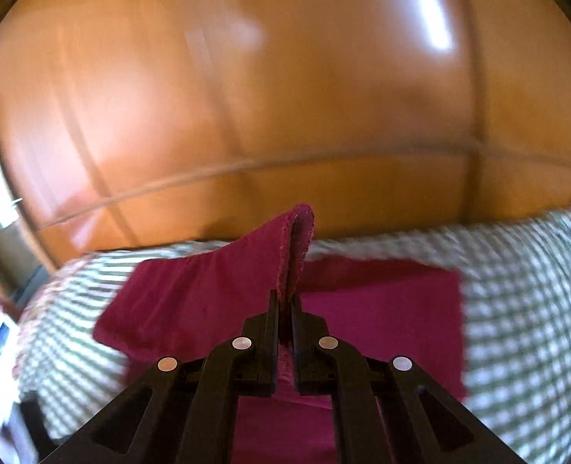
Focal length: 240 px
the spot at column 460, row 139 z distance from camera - 27.6 centimeters
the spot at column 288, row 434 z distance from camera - 15.6 centimeters
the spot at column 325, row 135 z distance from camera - 32.8 centimeters
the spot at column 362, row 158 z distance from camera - 33.8 centimeters
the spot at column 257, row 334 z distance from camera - 8.5 centimeters
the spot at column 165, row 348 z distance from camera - 23.9 centimeters
